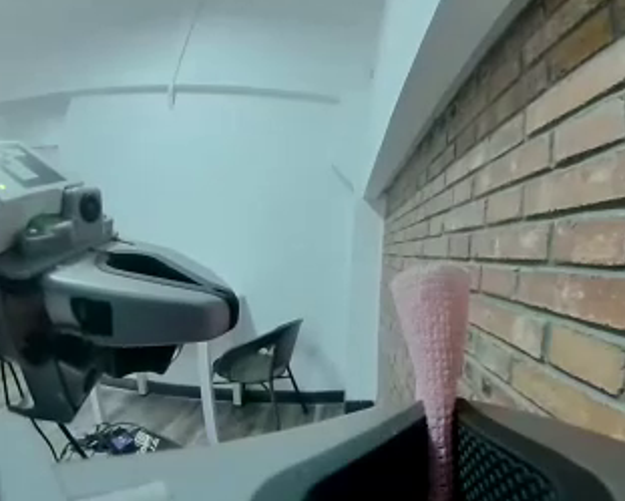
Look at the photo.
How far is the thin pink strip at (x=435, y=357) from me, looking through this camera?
around 9.2 centimetres

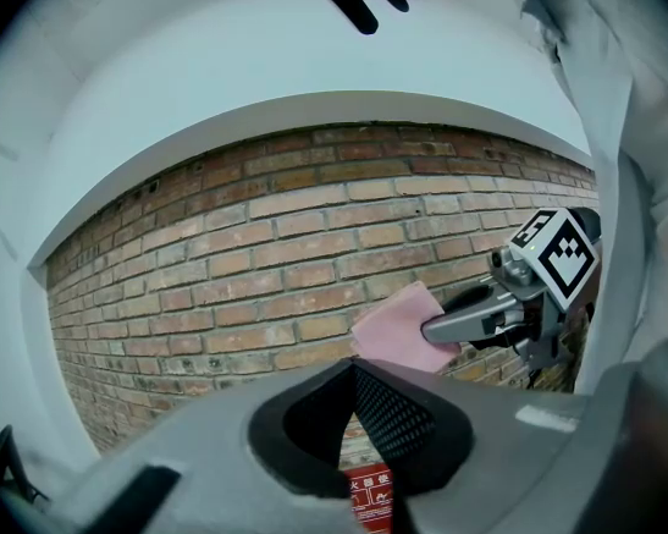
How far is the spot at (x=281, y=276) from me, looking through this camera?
around 40.8 centimetres

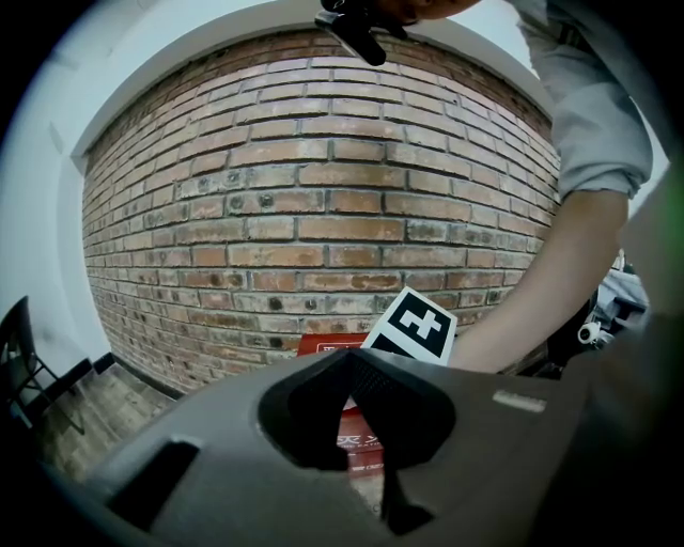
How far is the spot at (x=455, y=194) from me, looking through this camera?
around 33.3 centimetres

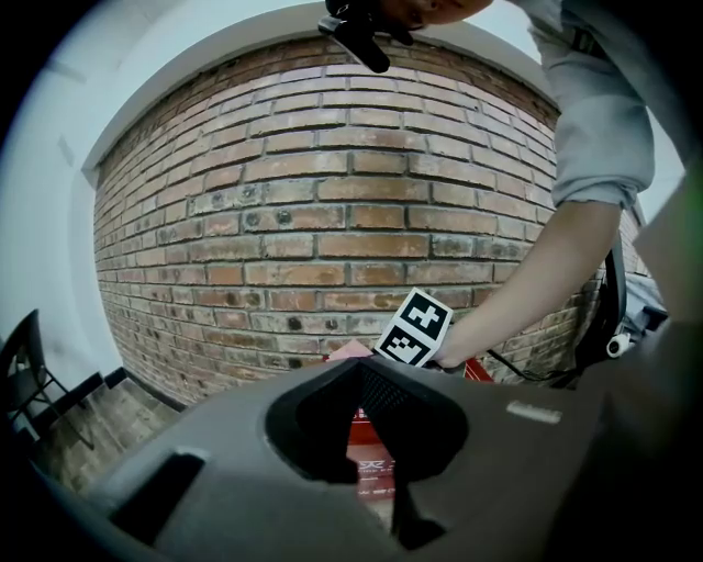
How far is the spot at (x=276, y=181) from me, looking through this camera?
around 31.0 centimetres

